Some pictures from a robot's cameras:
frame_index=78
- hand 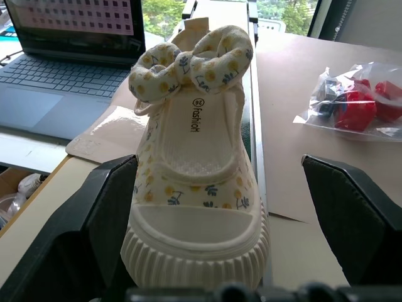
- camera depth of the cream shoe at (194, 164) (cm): 13.3
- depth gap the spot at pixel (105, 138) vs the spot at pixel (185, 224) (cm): 16.3
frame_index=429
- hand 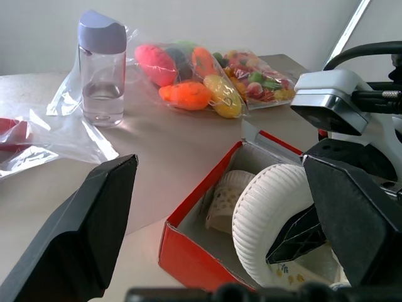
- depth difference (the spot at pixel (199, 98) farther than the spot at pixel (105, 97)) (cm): 7.1
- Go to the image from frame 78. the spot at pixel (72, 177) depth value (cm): 23.9
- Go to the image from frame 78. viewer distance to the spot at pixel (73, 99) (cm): 44.6
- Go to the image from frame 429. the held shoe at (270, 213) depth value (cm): 14.4
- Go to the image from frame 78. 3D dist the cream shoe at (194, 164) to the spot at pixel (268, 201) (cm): 12.3
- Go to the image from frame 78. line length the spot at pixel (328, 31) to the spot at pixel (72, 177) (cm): 79.3
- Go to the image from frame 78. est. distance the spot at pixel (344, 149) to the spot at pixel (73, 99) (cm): 43.9
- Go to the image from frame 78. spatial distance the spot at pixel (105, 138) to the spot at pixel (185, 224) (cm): 19.8
